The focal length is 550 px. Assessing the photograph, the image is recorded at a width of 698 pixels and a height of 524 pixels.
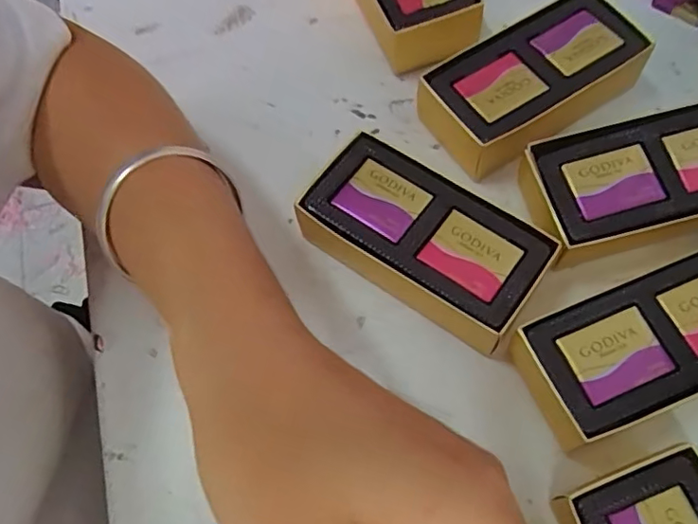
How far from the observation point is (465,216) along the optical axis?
0.849 feet

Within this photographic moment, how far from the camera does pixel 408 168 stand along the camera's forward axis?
0.895 feet

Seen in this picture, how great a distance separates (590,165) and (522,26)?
0.096 metres

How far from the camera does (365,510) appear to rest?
113 millimetres

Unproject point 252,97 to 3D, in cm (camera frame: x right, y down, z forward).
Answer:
(-5.6, -9.7, 34.6)

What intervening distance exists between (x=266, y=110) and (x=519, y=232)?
17.1 cm

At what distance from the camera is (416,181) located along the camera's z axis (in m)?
0.270

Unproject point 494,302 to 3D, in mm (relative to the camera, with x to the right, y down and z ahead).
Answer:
(65, 19, 237)

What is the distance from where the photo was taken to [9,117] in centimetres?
23.5

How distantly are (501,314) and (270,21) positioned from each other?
0.818ft

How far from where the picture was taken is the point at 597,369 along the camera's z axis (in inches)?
8.66

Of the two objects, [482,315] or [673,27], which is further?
[673,27]

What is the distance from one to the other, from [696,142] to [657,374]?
11.7 centimetres

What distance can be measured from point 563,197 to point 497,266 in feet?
0.162

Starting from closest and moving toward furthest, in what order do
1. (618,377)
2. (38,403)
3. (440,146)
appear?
(618,377) → (38,403) → (440,146)

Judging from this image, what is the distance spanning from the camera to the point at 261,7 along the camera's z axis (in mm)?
377

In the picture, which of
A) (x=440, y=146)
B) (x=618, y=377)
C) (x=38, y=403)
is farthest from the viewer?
(x=440, y=146)

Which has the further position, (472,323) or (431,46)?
(431,46)

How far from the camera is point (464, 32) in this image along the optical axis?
0.328 meters

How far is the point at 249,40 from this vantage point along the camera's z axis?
14.43 inches

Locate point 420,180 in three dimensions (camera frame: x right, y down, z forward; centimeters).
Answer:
(3.5, -3.8, 27.0)

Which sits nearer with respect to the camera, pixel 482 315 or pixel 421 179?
pixel 482 315

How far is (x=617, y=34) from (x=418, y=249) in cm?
16.9
